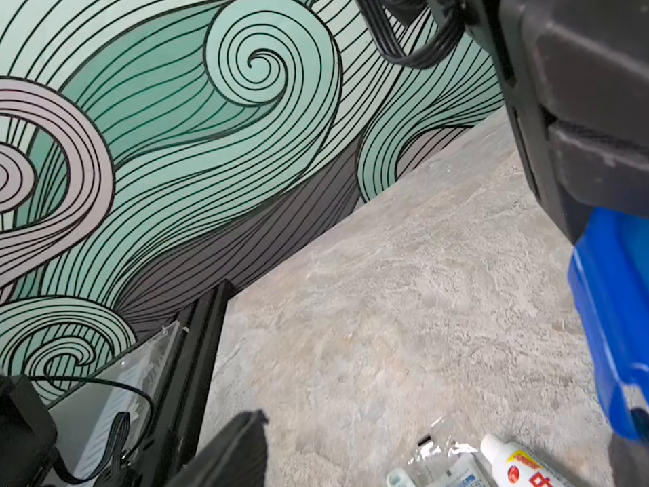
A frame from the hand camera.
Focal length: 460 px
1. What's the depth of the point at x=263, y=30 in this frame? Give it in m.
0.517
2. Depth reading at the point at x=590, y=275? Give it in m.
0.093
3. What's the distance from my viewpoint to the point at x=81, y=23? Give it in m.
0.505
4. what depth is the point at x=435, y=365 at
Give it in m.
0.304
